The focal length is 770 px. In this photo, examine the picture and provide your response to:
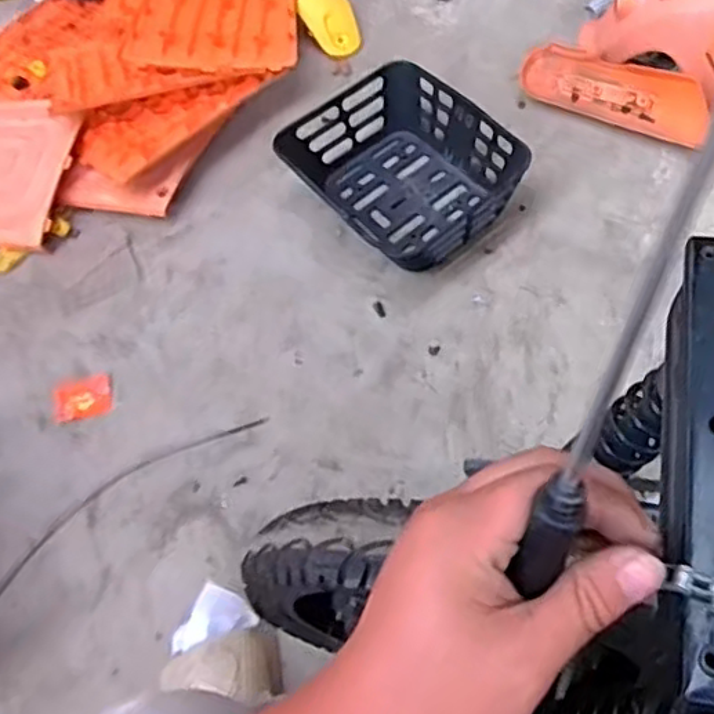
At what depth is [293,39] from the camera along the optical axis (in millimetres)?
1264

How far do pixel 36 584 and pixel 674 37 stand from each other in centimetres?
110.3

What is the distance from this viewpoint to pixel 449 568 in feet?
0.911

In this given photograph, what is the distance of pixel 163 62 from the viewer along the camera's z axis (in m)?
1.275

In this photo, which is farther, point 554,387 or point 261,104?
point 261,104

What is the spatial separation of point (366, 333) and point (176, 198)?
39.9cm

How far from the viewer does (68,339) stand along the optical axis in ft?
3.822

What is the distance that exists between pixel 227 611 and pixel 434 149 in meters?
0.691

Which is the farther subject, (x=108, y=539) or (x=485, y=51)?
(x=485, y=51)

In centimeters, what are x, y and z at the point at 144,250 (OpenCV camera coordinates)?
(-30.1, -17.1, 121.0)

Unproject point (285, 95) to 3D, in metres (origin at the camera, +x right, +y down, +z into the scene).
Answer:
(-0.112, -0.442, 1.272)

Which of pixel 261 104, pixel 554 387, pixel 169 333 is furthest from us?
pixel 261 104

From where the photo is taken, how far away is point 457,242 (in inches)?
41.67

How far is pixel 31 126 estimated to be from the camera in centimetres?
131.0

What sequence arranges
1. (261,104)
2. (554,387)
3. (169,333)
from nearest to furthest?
(554,387)
(169,333)
(261,104)

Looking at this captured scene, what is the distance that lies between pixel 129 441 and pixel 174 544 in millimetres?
152

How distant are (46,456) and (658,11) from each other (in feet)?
3.409

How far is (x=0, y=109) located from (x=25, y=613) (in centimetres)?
79.4

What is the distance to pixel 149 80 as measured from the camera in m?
1.288

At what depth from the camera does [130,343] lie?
1146 mm

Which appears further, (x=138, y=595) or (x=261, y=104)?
(x=261, y=104)

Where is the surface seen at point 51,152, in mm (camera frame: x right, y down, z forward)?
(-467, -338, 1295)

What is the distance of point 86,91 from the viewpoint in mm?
1302
